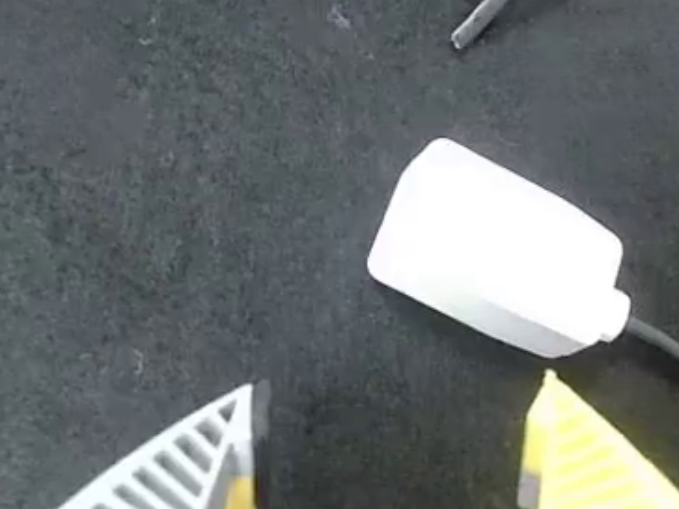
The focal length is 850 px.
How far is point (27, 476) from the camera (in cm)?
15.7
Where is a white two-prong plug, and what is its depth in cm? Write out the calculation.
Pixel: (493, 247)
Edge pixels: (389, 198), (623, 315)
Size in the image = √((623 - 389)² + (315 - 198)²) = 262 px
Actual size ≈ 5.6 cm
Distance from the camera = focal length · actual size / size in the image = 850 · 5.6 / 262 = 18.2 cm
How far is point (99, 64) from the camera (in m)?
0.190
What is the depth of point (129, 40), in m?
0.194
